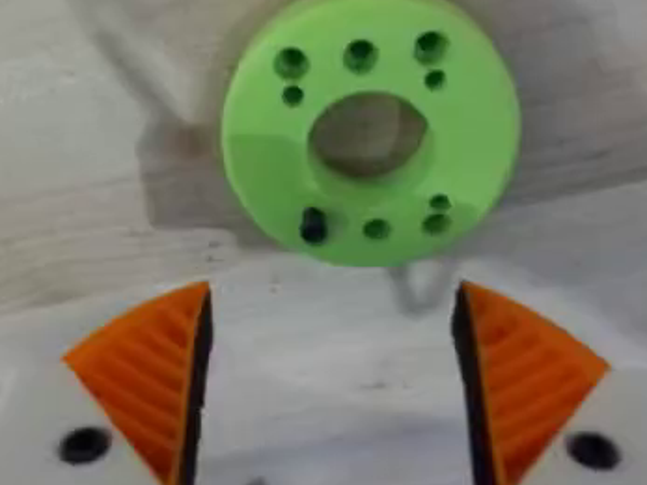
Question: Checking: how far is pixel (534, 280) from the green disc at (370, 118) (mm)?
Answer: 92 millimeters

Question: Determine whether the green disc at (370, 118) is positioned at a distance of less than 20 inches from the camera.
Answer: Yep

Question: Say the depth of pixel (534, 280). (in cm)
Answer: 25.5 centimeters

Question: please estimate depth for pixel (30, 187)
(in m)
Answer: 0.237 meters

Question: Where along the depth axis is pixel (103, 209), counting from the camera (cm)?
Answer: 24.1 centimeters

